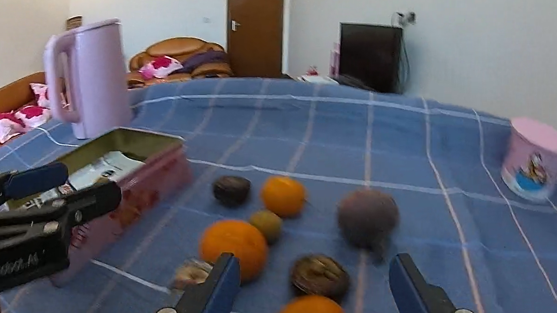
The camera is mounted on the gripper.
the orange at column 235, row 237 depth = 182 mm
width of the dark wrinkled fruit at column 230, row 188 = 35 mm
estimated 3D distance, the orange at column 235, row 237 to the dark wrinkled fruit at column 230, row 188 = 83 mm
